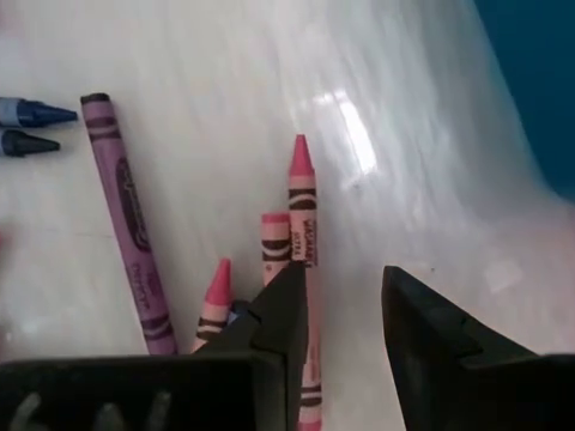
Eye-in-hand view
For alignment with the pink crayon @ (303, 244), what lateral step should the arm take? Left by 1.2 centimetres
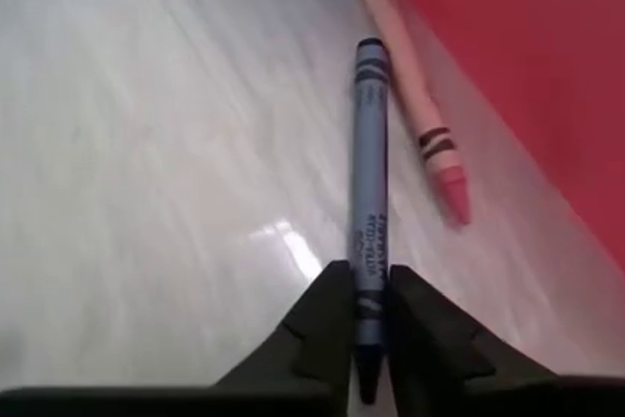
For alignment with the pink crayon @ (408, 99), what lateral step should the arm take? Right by 1.1 centimetres
